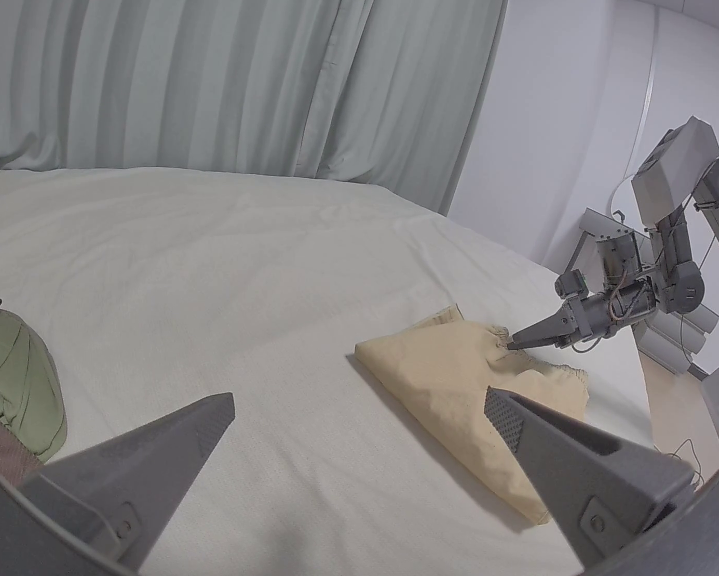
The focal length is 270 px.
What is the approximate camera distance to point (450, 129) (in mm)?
1667

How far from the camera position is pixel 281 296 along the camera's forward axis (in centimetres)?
36.6

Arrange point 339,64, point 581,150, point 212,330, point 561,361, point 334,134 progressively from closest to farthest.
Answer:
point 212,330, point 561,361, point 339,64, point 334,134, point 581,150

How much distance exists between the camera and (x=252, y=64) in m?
0.794

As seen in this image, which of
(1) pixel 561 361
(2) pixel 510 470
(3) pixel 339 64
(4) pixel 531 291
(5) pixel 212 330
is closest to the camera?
(2) pixel 510 470

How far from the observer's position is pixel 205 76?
0.726 metres

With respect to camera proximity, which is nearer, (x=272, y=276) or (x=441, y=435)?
(x=441, y=435)

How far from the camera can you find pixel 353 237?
0.651 m

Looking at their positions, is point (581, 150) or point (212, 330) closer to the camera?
point (212, 330)

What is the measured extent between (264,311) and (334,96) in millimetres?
1170

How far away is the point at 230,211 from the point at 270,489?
1.940 ft

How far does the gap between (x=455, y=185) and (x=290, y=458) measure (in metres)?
2.194

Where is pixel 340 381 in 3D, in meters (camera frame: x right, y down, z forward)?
(-0.019, 0.097, 0.274)

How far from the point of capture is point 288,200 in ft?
2.623

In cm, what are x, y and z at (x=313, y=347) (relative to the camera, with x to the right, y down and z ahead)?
(-5.2, 6.8, 30.3)

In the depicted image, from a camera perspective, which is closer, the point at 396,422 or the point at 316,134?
the point at 396,422

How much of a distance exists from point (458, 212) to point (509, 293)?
1.709 meters

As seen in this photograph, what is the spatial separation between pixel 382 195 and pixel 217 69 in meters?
0.949

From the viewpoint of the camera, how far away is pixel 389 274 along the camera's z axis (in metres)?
0.521

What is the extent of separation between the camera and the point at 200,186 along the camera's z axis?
70.9 cm

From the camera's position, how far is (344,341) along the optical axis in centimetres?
32.5

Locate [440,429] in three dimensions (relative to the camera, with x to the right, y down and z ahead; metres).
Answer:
(0.073, 0.129, 0.227)

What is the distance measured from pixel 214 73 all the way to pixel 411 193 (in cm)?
142.3
